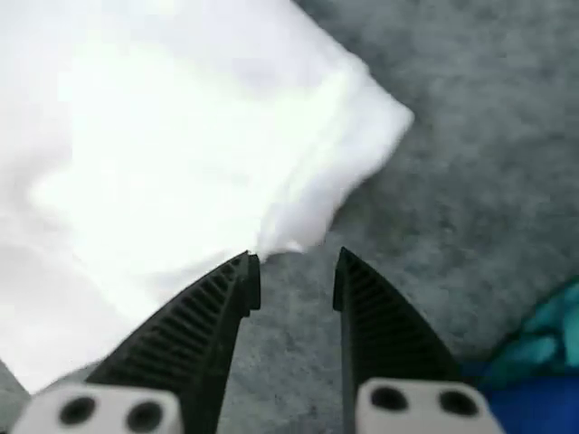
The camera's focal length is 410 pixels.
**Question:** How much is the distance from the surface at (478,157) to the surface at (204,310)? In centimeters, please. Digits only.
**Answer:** 10.2

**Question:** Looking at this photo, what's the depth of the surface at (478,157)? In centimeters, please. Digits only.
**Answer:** 14.0

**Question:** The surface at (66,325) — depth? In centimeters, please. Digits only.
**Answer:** 20.2

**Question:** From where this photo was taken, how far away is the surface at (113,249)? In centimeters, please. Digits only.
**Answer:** 17.3

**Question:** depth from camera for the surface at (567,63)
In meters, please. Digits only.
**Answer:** 0.122

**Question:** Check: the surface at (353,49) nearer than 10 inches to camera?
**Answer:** Yes.

